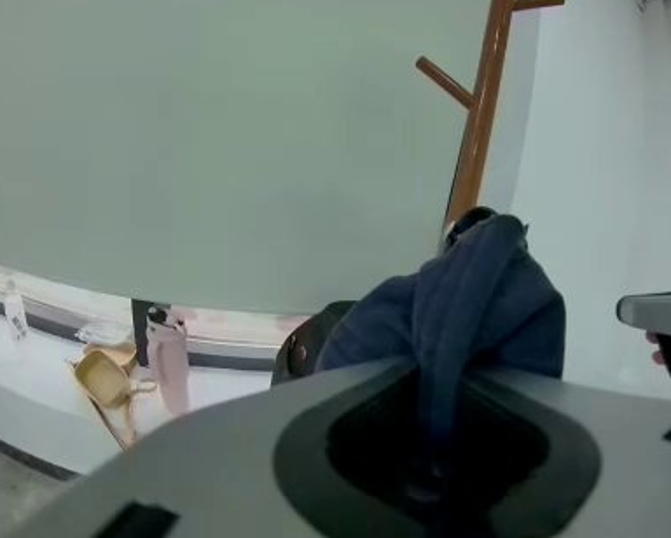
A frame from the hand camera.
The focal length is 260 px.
The segment joining the surface at x=661, y=210 and the surface at x=415, y=257 has a length of 122.6 centimeters.
distance from the surface at x=540, y=250 to the surface at x=601, y=337 is roughly 83.9 centimeters
Along the camera's viewing axis, the surface at x=423, y=369 is 9.7 centimeters out.
